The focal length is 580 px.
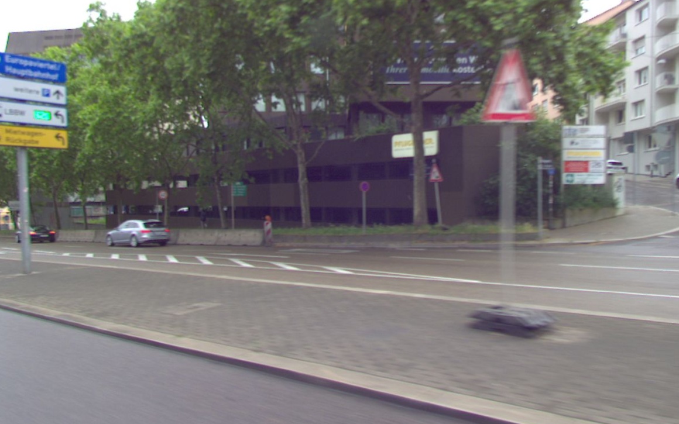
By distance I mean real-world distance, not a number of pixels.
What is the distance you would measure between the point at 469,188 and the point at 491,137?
2.76 m

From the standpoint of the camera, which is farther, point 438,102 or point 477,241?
point 438,102

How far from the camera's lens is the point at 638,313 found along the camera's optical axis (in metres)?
7.25

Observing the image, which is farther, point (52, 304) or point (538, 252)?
point (538, 252)

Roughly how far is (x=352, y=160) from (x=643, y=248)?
20.0m

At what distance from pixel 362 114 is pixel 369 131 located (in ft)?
13.3

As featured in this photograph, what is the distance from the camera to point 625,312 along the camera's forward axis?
7.34m

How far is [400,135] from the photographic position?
32.7 meters

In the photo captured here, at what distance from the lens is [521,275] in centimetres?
1272

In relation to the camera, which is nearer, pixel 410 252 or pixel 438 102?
pixel 410 252

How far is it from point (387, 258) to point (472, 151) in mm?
13011

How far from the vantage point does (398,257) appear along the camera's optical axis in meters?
19.2

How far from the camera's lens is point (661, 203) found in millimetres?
30098

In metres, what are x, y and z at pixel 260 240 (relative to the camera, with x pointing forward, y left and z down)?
(29.55, 3.90, 1.37)

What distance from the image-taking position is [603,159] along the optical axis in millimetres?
26510

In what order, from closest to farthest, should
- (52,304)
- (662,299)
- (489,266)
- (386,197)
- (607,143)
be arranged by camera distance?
1. (662,299)
2. (52,304)
3. (489,266)
4. (607,143)
5. (386,197)

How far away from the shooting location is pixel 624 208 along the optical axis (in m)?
26.2

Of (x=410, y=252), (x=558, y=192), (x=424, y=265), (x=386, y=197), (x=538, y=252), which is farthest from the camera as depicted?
(x=386, y=197)

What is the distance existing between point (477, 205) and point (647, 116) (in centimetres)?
2914

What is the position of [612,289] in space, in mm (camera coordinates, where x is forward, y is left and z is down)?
(9830, -4703, 1304)

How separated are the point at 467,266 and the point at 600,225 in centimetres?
1283

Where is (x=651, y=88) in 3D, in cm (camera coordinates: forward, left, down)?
(4891, -2684, -1035)

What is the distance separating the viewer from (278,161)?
4150cm
